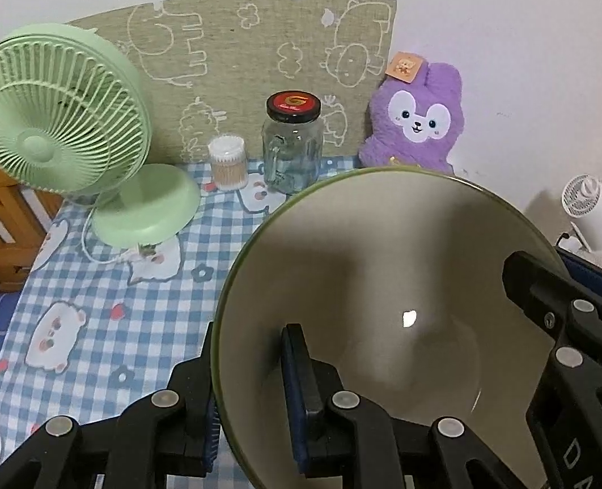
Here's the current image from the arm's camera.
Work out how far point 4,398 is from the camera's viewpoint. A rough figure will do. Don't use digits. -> Two hundred seventy-three millimetres
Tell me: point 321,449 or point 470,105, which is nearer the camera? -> Point 321,449
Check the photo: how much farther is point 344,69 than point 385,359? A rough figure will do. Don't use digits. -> Three hundred twenty-three millimetres
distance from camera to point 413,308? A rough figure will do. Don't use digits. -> One hundred forty-one millimetres
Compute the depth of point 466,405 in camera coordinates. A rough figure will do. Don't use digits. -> One hundred thirty-two millimetres
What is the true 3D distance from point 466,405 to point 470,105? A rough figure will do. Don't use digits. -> Five hundred thirty-five millimetres
